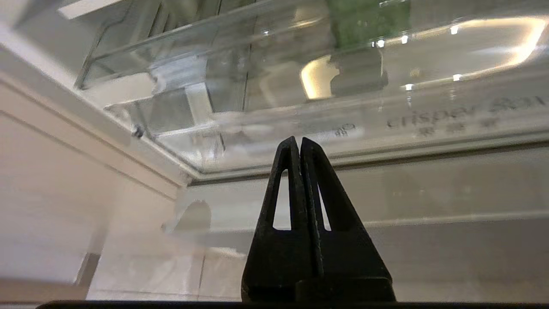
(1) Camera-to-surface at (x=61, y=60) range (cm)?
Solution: 19.9 cm
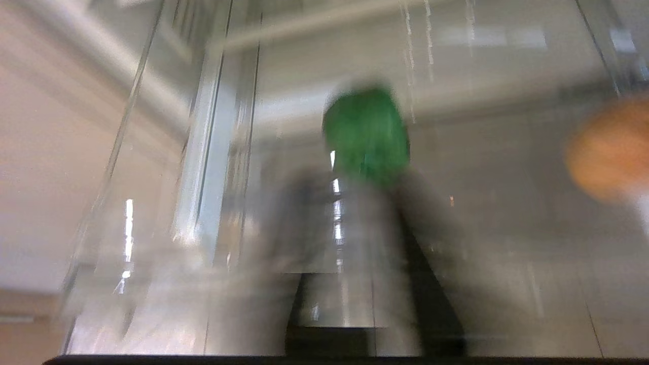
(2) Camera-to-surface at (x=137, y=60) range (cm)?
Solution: 32.5 cm
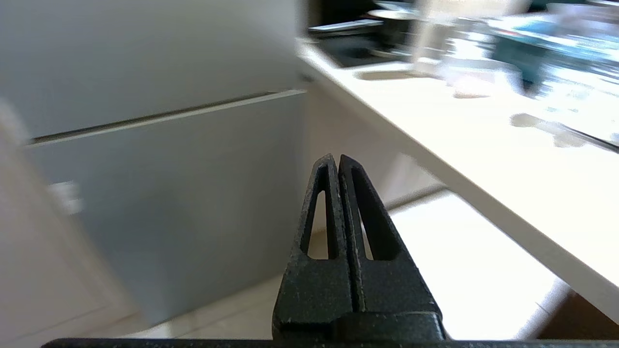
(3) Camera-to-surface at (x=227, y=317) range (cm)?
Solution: 116.1 cm
